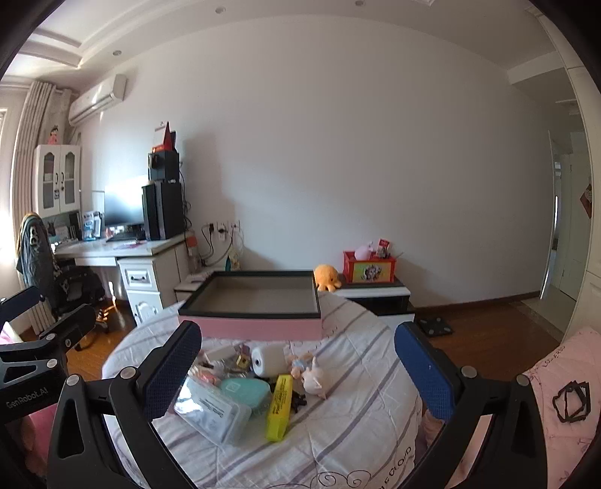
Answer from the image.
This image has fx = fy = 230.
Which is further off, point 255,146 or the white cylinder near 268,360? That's point 255,146.
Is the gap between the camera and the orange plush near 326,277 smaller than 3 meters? Yes.
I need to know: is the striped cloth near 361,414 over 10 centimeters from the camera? Yes.
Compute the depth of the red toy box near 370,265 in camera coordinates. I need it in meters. It's about 1.419 meters away.
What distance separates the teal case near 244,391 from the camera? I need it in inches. 10.1 inches from the camera.
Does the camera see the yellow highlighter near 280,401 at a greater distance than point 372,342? No.
